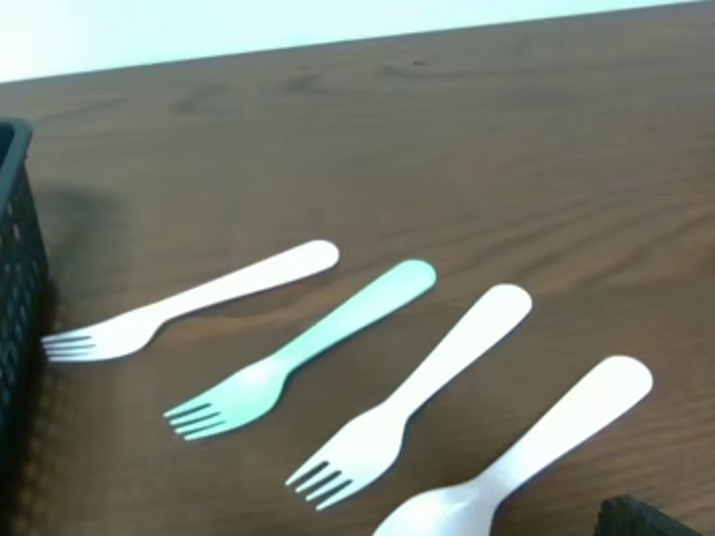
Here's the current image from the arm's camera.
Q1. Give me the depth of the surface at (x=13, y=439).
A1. Close to 26.3 cm.

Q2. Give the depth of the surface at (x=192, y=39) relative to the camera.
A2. Somewhere near 57.2 cm.

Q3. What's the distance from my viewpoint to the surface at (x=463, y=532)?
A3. Around 24.1 cm.

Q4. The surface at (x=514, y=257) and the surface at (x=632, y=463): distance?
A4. Approximately 13.1 cm.

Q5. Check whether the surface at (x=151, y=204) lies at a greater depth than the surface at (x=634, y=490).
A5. yep

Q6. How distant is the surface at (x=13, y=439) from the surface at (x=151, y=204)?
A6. About 18.3 cm.

